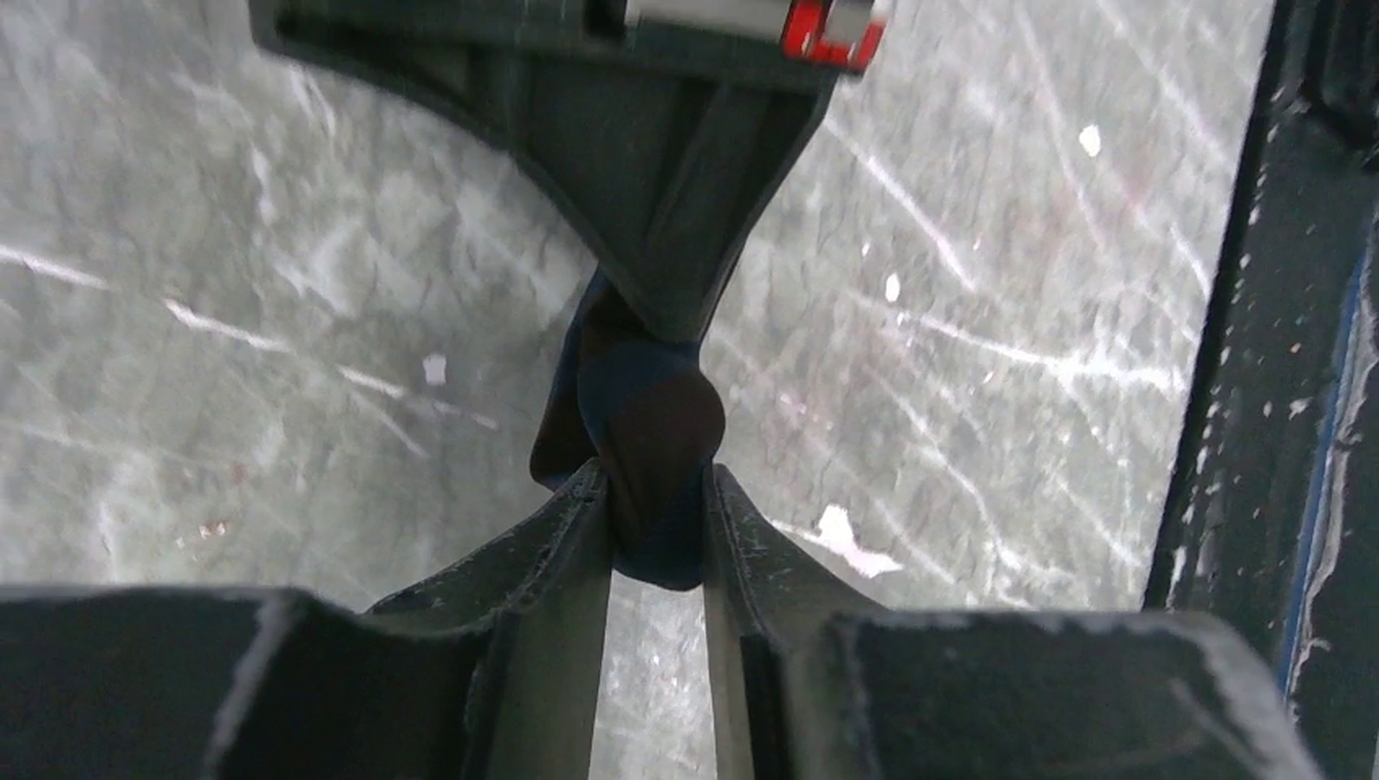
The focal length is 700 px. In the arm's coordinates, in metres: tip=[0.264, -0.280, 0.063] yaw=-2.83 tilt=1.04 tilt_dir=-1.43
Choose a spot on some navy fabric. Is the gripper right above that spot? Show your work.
Navy fabric: at (635, 405)
Where the gripper would land: (659, 476)
Gap right in the image ≈ -0.004 m
Gap up in the image ≈ 0.016 m
Image right, in the arm's axes = (cos(yaw), sin(yaw)) = (cos(-2.83), sin(-2.83)) = (-0.952, -0.307)
Image up, in the arm's axes = (-sin(yaw), cos(yaw)) = (0.307, -0.952)
Move = gap right × image right + gap up × image up = -0.004 × (-0.952, -0.307) + 0.016 × (0.307, -0.952) = (0.009, -0.014) m
New position = tip + move = (0.264, -0.280) + (0.009, -0.014) = (0.273, -0.294) m
Distance to move = √(0.009² + (-0.014)²) = 0.017 m
Lined up (within 0.02 m)? 0.017 < 0.02, so yes
